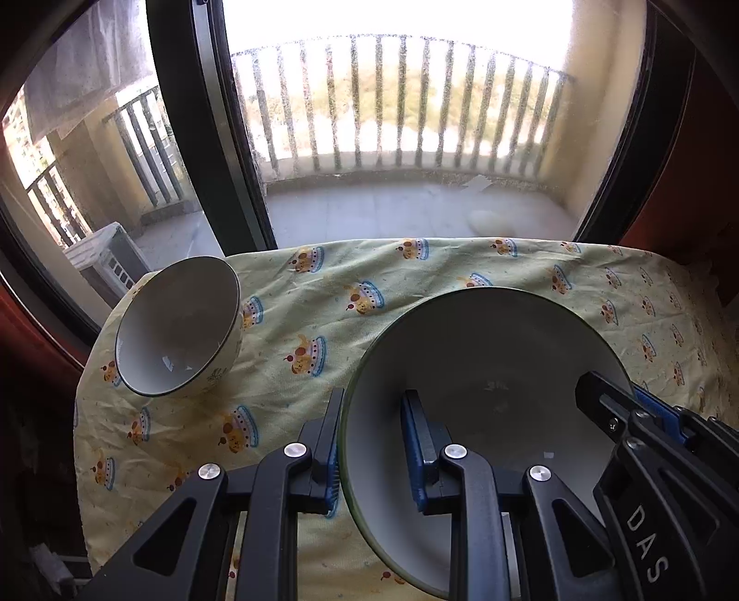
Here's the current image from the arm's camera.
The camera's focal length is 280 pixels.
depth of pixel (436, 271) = 28.9 cm
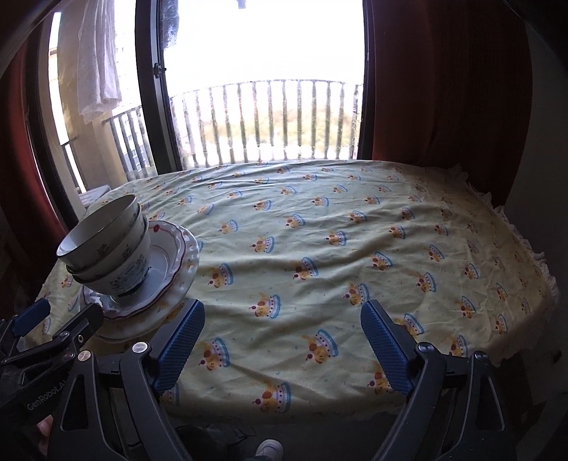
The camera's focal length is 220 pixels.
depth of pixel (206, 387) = 18.1 cm
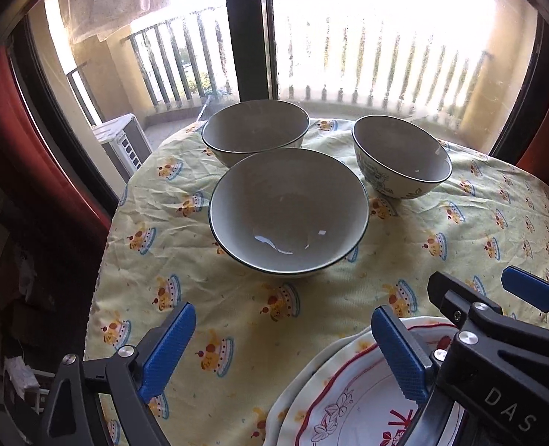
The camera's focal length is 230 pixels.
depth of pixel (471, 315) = 6.2 cm
